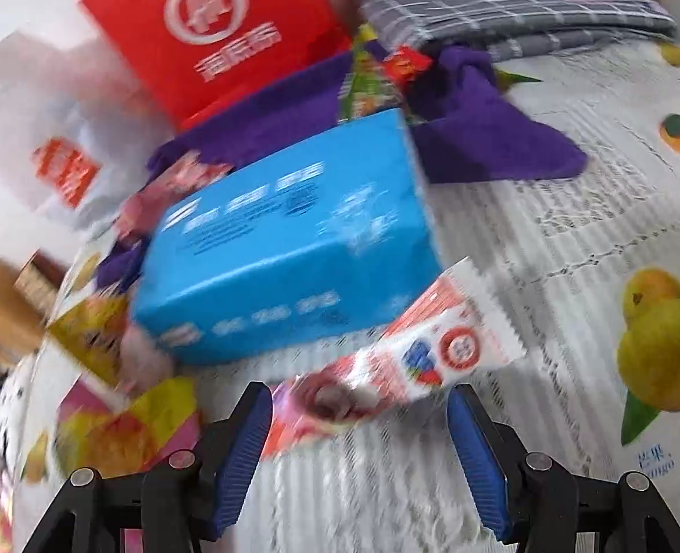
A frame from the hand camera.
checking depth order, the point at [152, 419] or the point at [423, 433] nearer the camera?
the point at [423, 433]
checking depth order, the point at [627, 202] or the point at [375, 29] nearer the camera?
the point at [627, 202]
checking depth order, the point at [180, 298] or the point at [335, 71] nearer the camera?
the point at [180, 298]
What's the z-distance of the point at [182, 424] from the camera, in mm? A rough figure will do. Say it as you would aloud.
one hundred fifty-nine millimetres
